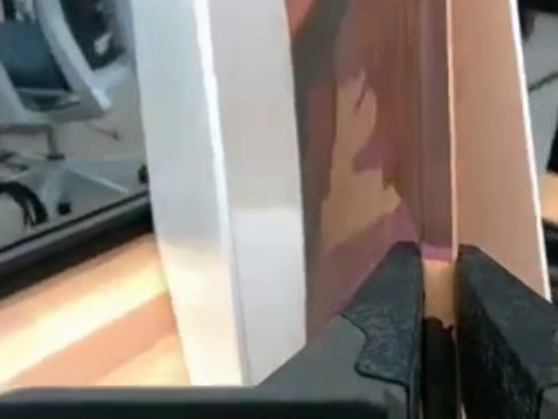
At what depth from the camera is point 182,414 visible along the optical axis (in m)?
0.037

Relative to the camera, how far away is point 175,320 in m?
0.294

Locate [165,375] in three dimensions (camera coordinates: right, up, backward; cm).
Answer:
(-4.7, -7.1, -26.5)

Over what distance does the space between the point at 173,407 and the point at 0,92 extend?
1574 mm

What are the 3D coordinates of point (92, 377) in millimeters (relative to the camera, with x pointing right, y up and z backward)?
(-77, -71, -266)

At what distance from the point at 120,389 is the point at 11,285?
1.001 feet

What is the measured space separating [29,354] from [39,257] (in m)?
0.063

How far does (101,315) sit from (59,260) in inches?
1.96

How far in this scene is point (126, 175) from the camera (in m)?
2.204

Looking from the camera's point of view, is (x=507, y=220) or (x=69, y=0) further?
(x=69, y=0)

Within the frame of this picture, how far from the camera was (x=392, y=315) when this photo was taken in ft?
0.242

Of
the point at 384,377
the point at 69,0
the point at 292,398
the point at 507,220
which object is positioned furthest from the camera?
the point at 69,0

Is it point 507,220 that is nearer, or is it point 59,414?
point 59,414

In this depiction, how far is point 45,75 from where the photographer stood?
1505 mm

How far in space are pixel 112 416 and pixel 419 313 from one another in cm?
4.8

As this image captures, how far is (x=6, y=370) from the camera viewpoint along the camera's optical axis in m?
0.271

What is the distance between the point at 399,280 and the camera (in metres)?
0.085

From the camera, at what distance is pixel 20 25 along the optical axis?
1.469 metres

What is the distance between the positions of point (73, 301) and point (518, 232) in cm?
23.4

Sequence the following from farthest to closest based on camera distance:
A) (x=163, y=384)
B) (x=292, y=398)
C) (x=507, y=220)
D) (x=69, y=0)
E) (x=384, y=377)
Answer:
(x=69, y=0) > (x=163, y=384) > (x=507, y=220) > (x=384, y=377) > (x=292, y=398)

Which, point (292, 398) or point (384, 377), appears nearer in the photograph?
point (292, 398)

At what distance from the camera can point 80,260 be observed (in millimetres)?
337

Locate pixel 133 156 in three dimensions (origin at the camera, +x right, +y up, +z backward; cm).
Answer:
(-54.6, 20.9, -233.5)
